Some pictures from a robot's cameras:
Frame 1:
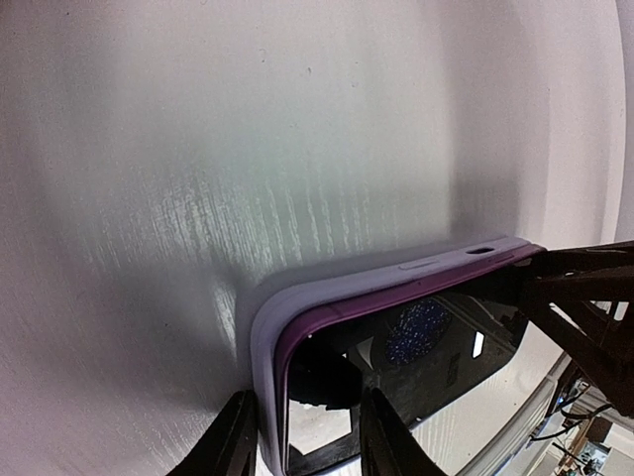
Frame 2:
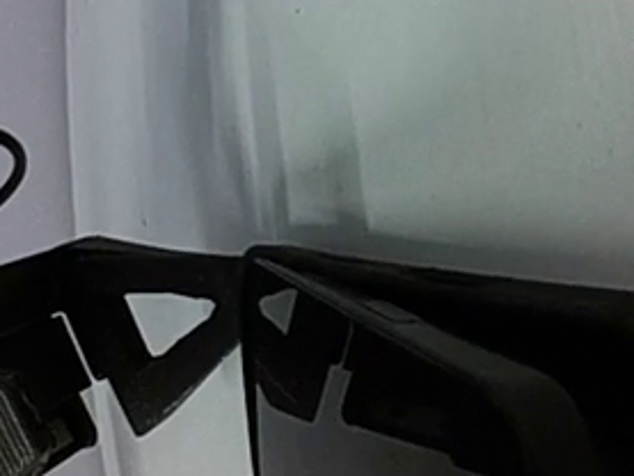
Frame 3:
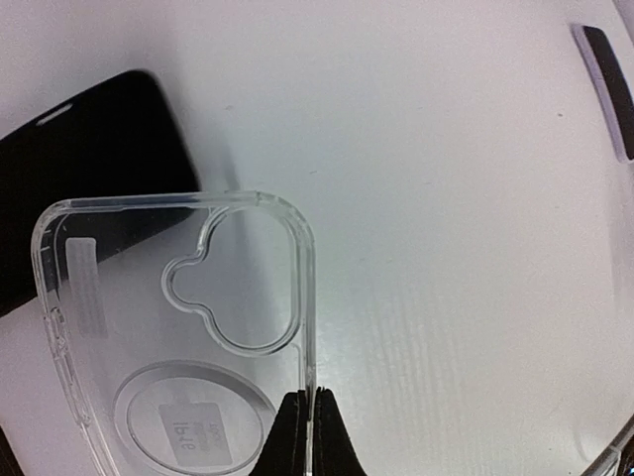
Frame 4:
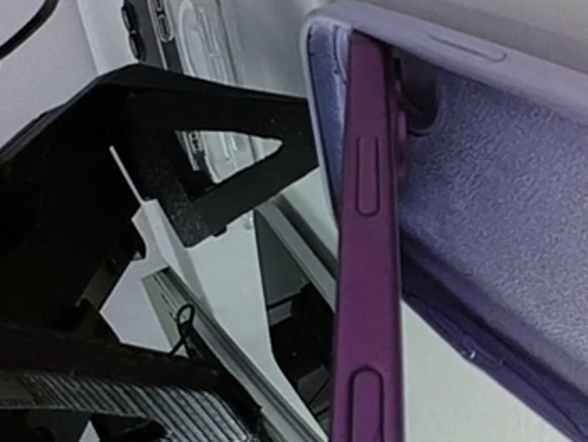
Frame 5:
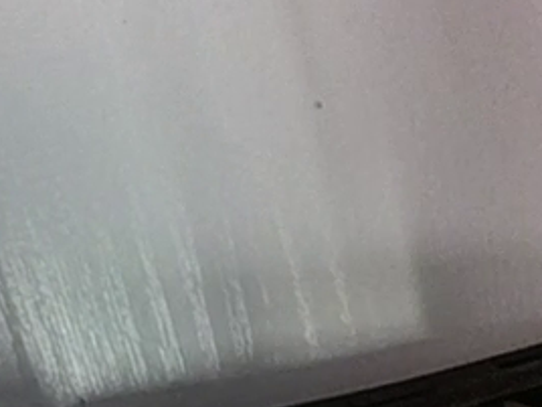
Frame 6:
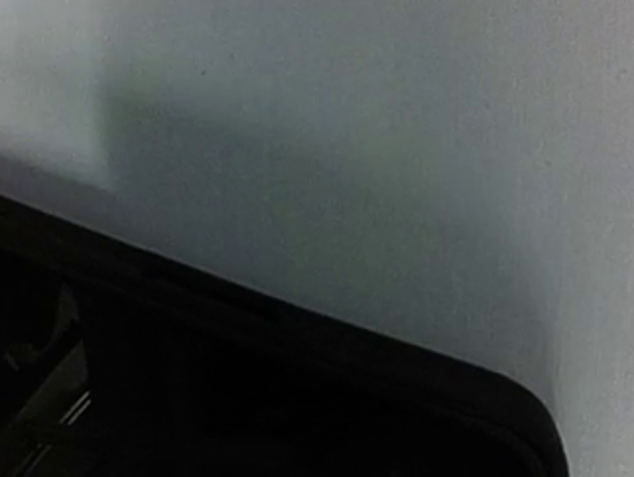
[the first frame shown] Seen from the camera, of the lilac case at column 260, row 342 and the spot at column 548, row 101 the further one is the spot at column 548, row 101.
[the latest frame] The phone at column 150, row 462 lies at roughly 7.8 cm from the camera.
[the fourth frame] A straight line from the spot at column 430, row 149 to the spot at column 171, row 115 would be 8.5 cm long.
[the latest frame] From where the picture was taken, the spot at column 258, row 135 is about 7.0 cm away.
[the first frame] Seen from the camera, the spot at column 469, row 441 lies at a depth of 21.8 cm.
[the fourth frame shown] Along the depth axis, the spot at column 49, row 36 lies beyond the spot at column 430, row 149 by 44.4 cm.
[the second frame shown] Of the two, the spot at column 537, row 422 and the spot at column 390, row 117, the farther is the spot at column 390, row 117.
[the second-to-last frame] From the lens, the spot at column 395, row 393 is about 11.6 cm away.
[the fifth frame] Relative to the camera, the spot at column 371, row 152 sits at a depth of 11.2 cm.
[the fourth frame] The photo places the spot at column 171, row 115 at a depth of 17.7 cm.
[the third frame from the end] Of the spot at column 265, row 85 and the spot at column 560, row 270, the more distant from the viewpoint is the spot at column 265, row 85.
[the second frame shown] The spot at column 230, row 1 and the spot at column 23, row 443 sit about 15.6 cm from each other.
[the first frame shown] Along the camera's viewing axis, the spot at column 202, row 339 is 8.2 cm out.
